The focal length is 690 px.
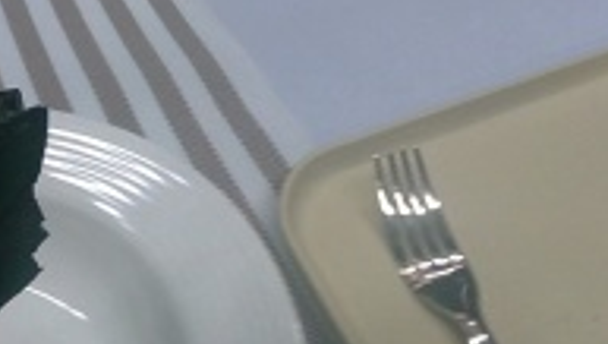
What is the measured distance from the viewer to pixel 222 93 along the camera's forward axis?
305 millimetres

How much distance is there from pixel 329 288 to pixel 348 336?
0.080 ft

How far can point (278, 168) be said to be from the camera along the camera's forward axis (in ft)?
0.914

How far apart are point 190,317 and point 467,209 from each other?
0.119 meters

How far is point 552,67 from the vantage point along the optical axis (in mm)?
311

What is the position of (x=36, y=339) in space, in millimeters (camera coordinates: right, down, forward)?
(-82, 51, 216)

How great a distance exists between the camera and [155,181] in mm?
227

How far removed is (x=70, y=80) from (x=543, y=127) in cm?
21.0

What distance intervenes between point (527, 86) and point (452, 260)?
10.1 cm

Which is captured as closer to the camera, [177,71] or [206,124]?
[206,124]

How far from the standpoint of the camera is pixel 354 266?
0.246 meters

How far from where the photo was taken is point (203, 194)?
0.736ft

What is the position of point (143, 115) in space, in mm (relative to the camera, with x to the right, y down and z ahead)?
(-69, -25, 291)

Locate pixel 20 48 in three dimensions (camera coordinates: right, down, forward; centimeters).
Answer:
(-13.2, -5.7, 31.3)

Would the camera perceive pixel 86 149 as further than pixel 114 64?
No

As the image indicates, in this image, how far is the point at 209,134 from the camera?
0.288 m

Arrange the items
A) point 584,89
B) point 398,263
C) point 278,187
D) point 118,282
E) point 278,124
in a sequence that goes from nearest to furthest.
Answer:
point 118,282, point 398,263, point 278,187, point 278,124, point 584,89

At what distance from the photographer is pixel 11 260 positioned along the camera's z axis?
8.4cm

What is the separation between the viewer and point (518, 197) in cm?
27.4

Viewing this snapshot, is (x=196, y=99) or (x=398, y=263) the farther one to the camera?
(x=196, y=99)

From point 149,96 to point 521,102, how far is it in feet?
0.544

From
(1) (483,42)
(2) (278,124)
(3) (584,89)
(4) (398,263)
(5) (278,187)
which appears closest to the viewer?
(4) (398,263)
